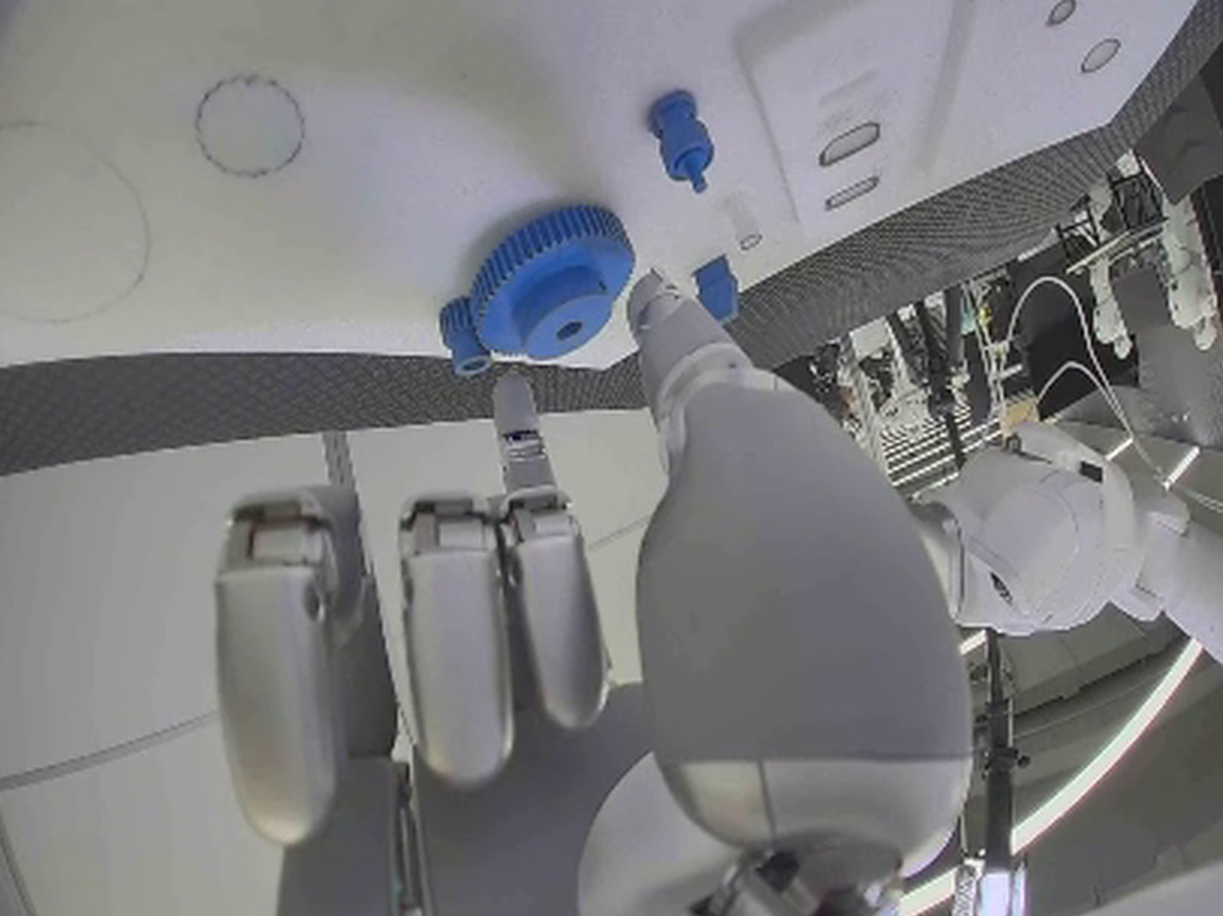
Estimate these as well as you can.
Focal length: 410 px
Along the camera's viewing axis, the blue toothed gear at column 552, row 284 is 13.3 cm out.
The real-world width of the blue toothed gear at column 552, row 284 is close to 5.8 cm.
